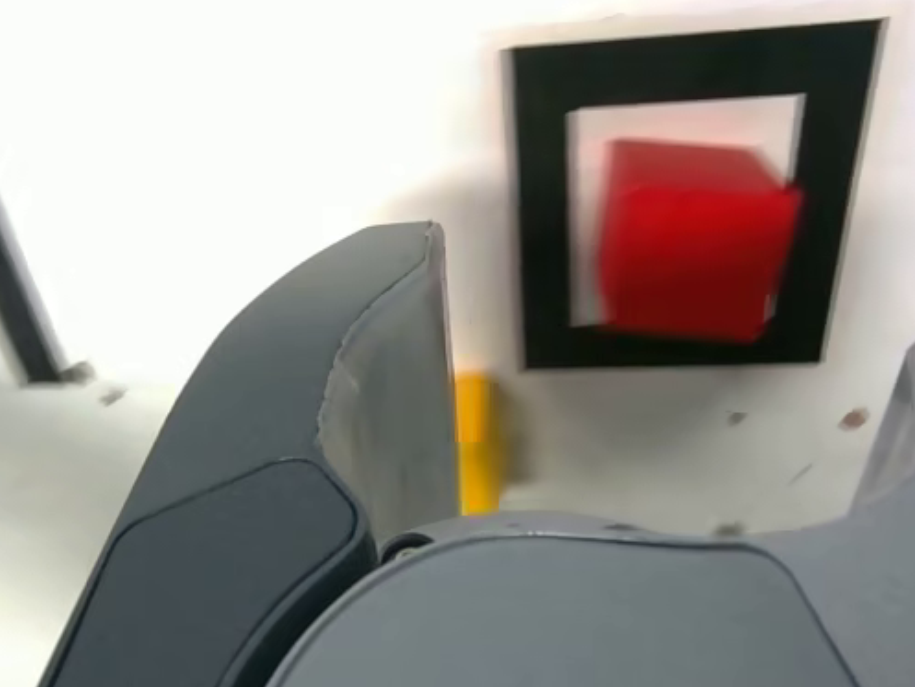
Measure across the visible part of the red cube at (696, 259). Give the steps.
Actual span ≈ 5.3 cm
Opposite edges: (690, 337), (706, 146)
Span in the image = √((706 - 690)² + (337 - 146)²) = 192 px
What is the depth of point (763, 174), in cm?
18.3
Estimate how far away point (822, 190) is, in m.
0.205
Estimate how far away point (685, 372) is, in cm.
23.9
